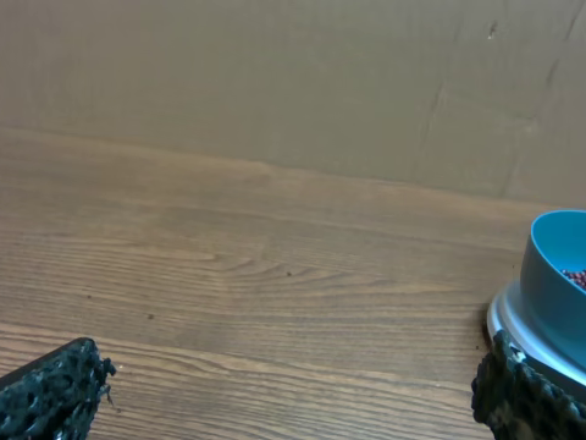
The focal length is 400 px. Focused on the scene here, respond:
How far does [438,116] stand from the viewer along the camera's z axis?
1.850ft

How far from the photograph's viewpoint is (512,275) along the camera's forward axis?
16.65 inches

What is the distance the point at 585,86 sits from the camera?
0.531 metres

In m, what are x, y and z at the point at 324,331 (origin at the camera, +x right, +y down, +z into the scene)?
(0.026, 0.091, 0.324)

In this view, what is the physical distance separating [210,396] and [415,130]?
0.463 m

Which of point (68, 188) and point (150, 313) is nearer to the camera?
point (150, 313)

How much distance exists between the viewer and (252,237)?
42.9 cm

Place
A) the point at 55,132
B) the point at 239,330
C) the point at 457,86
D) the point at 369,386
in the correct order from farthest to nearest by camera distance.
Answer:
the point at 55,132
the point at 457,86
the point at 239,330
the point at 369,386

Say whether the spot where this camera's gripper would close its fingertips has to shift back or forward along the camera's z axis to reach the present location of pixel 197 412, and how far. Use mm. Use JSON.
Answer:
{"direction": "forward", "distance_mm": 157}

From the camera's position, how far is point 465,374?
30.2 cm

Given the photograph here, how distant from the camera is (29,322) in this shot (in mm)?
299

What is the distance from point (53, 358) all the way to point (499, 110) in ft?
2.010

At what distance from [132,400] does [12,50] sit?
55.1 cm

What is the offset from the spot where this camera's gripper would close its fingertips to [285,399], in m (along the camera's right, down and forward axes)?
(-0.006, 0.087, 0.172)

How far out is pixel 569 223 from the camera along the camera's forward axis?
34.7 cm

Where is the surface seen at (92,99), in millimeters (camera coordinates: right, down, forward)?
(-295, -177, 585)

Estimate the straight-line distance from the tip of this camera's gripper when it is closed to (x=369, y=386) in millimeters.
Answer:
213

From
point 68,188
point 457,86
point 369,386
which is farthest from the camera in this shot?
point 457,86

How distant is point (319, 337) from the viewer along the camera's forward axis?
0.317m

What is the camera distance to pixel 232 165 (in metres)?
0.586

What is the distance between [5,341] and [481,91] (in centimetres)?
59.7

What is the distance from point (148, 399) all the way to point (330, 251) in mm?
231

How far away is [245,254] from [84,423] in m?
0.313

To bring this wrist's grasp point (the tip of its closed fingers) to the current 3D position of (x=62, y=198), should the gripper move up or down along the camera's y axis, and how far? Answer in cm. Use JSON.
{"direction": "up", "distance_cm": 5.9}

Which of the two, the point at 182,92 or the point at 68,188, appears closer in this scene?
the point at 68,188

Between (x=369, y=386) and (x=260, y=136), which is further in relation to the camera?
(x=260, y=136)

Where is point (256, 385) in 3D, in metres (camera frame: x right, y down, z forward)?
(-0.025, 0.114, 0.274)
